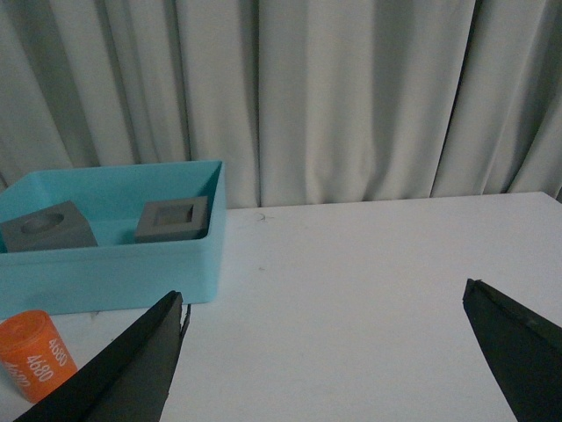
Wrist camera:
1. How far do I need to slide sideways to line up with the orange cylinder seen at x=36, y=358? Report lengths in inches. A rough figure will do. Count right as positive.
-9
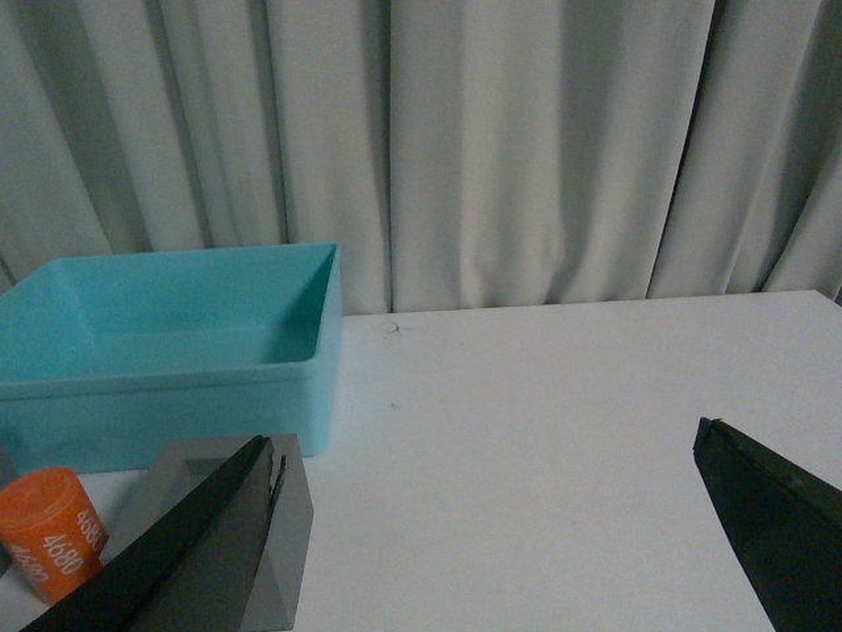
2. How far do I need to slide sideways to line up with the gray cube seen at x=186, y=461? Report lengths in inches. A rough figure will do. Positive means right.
-6
